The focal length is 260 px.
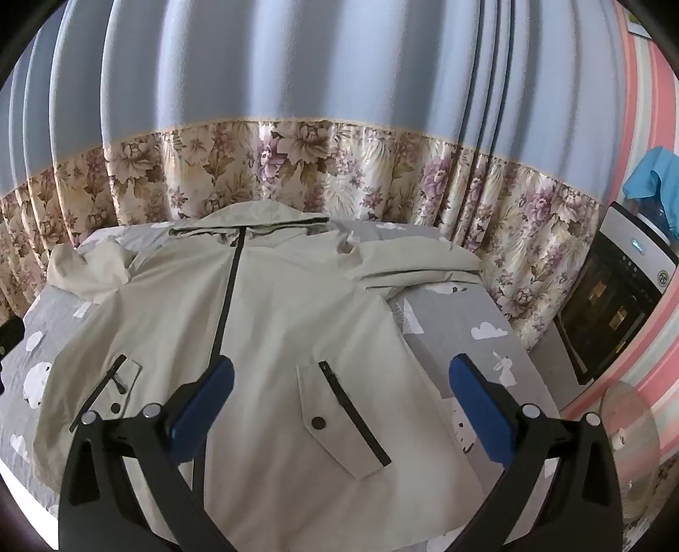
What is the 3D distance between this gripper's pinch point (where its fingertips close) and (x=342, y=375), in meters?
0.189

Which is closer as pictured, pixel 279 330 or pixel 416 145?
pixel 279 330

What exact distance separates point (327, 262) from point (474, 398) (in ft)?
1.188

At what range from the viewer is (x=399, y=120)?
547 mm

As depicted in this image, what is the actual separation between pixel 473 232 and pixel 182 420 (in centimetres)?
85.0

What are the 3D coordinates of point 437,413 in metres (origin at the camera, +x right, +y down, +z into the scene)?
(0.112, 0.153, 0.256)

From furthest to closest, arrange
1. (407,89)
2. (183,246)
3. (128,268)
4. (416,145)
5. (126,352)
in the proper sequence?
1. (416,145)
2. (407,89)
3. (183,246)
4. (128,268)
5. (126,352)

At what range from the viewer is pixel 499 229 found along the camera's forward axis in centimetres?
76.3

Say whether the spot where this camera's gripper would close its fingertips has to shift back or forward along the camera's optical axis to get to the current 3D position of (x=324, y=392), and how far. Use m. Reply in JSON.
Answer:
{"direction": "forward", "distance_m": 0.147}

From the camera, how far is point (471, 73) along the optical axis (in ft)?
1.414

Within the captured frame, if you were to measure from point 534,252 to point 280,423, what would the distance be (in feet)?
2.847

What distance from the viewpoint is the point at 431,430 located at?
247 millimetres

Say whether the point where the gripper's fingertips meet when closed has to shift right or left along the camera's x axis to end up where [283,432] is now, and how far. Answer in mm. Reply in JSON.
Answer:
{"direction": "left", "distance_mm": 61}

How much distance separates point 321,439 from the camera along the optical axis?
23.3 cm

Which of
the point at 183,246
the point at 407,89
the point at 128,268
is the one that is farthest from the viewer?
the point at 407,89

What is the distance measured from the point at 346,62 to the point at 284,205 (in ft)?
1.316

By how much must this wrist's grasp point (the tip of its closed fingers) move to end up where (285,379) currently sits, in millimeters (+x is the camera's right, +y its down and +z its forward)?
(-63, 78, 150)

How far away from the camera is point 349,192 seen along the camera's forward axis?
671 mm

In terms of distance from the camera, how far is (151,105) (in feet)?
1.430

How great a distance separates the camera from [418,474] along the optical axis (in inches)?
8.21

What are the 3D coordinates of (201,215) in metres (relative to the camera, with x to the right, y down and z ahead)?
(-0.367, -0.169, 0.611)

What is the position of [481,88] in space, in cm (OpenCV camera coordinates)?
(36.2, -48.8, 45.8)

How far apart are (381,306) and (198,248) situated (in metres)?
0.358

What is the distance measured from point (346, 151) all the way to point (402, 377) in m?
0.559

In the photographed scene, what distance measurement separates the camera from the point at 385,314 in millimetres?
361

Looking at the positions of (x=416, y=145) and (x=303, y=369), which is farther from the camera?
(x=416, y=145)

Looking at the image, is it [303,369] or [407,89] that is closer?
[303,369]
